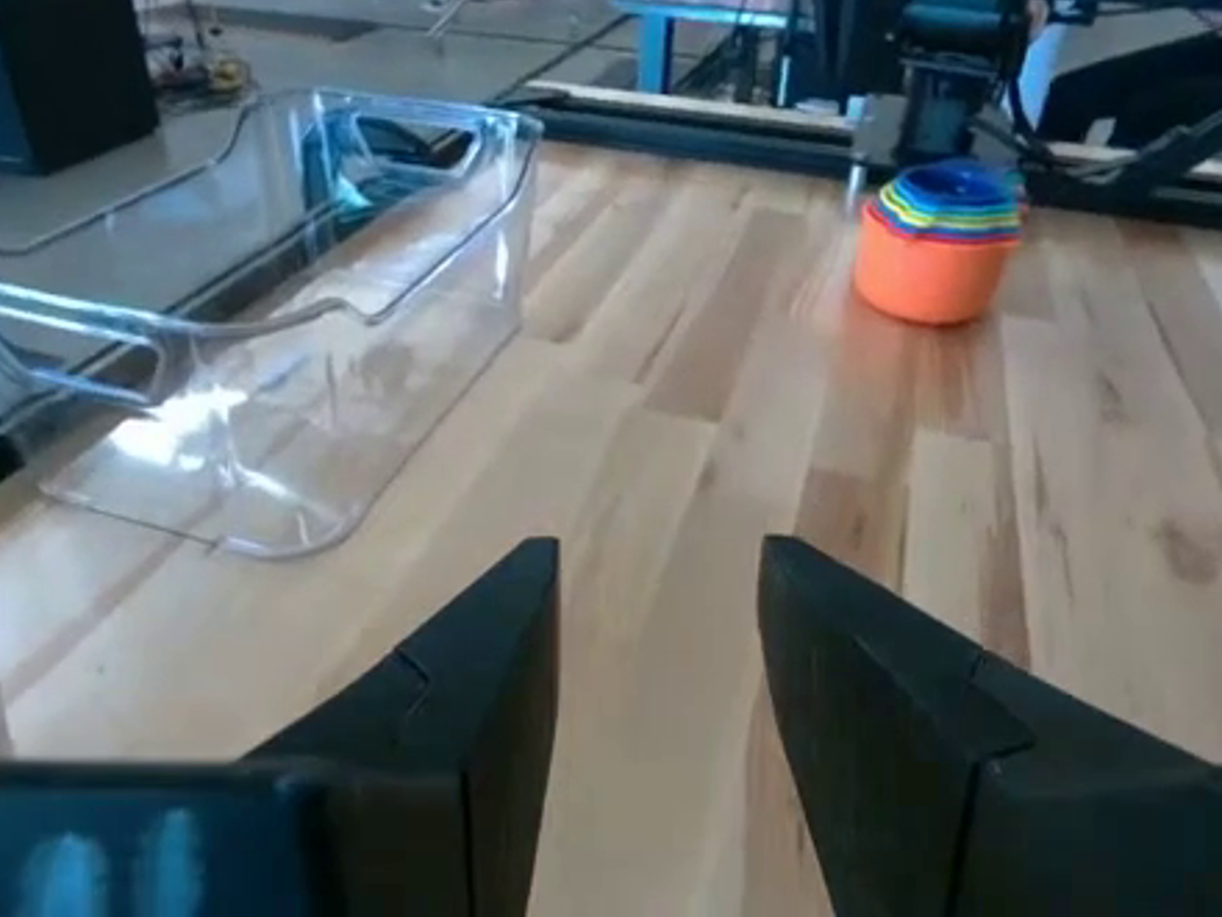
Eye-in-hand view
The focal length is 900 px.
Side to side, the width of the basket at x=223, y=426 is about 0.252 m.
